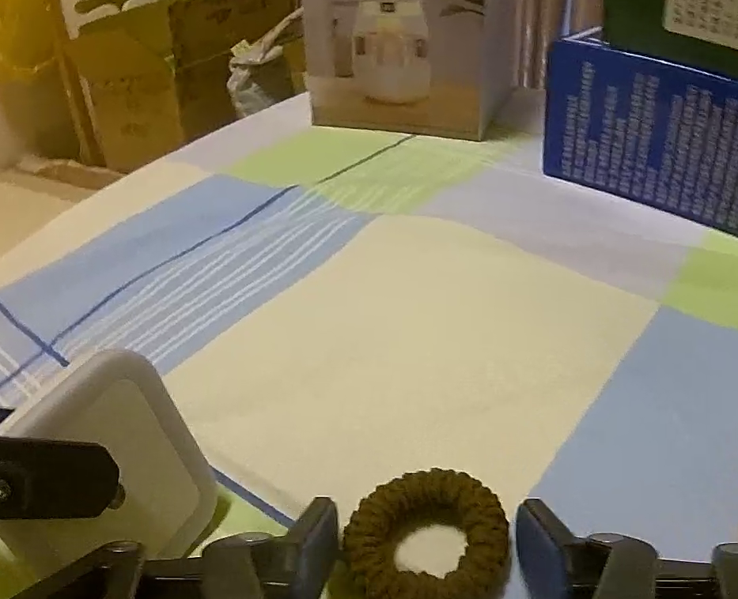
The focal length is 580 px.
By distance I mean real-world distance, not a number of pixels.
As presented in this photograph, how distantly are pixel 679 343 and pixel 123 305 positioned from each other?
0.255 meters

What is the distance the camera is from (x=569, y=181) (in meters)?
0.349

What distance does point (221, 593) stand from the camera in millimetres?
76

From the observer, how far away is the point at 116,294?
11.10 inches

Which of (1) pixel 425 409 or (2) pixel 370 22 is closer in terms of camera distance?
(1) pixel 425 409

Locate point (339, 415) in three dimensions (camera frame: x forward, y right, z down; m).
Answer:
(0.206, -0.011, 0.041)

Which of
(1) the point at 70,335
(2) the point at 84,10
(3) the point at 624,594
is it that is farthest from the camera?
(2) the point at 84,10

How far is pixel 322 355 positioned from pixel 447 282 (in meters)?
0.070

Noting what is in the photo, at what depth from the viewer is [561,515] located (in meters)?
0.164

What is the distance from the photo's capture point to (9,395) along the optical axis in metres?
0.227

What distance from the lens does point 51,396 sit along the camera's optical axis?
0.437 ft

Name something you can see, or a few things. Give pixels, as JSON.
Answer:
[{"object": "brown hair tie", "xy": [428, 555]}]

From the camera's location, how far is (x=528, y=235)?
29.7 centimetres

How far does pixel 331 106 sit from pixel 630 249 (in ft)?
0.826

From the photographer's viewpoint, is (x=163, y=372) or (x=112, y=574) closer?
(x=112, y=574)

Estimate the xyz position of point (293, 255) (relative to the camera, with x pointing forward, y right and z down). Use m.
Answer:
(0.294, -0.038, -0.022)

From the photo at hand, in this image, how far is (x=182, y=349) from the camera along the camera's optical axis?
0.243m

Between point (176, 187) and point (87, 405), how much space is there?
0.264 meters
